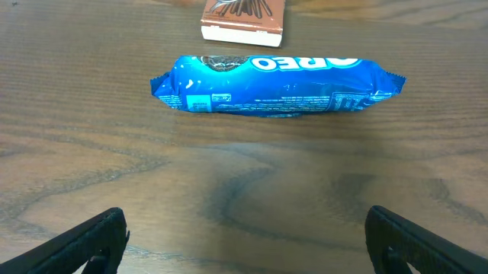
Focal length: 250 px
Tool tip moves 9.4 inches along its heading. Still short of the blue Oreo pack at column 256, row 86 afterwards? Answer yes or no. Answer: No.
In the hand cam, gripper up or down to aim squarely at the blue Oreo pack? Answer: Looks like up.
